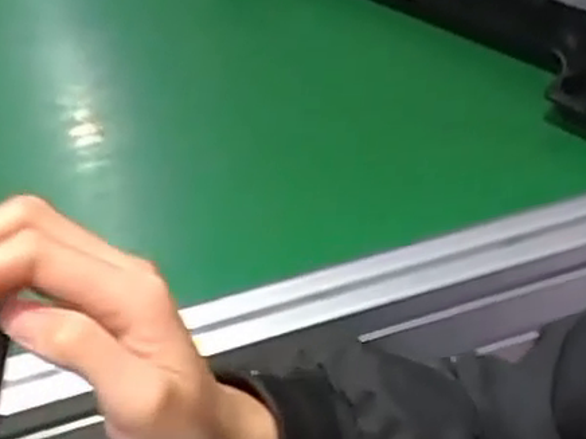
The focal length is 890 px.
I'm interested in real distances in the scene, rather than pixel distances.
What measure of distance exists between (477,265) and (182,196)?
392mm

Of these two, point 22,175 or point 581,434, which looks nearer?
point 581,434

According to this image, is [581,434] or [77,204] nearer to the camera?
[581,434]

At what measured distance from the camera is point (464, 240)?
53.3 cm

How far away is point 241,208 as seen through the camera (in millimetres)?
839

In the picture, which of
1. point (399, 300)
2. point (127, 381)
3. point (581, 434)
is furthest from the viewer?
point (399, 300)

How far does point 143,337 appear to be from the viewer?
0.936ft

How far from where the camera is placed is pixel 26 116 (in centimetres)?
81.7

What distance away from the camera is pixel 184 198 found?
0.842 m

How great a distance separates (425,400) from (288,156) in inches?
18.47

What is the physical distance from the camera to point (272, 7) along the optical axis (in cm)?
81.0

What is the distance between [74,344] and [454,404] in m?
0.191

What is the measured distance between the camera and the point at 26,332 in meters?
0.278

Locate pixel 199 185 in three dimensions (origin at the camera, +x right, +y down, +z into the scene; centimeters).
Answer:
(-8.7, -3.1, 83.9)

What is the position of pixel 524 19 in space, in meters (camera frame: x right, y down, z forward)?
(0.203, -0.175, 0.773)

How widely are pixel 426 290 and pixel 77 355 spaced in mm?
274

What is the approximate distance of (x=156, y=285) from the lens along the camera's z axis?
0.294 m

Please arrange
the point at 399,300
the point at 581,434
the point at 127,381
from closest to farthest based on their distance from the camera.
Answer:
the point at 127,381 → the point at 581,434 → the point at 399,300

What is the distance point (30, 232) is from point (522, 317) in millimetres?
347

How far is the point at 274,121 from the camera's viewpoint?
80.7 cm

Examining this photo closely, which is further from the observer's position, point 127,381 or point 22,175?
point 22,175

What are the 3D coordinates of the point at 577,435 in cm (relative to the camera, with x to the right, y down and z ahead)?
(11.9, 9.1, 36.5)

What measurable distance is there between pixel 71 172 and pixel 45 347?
56.7 centimetres
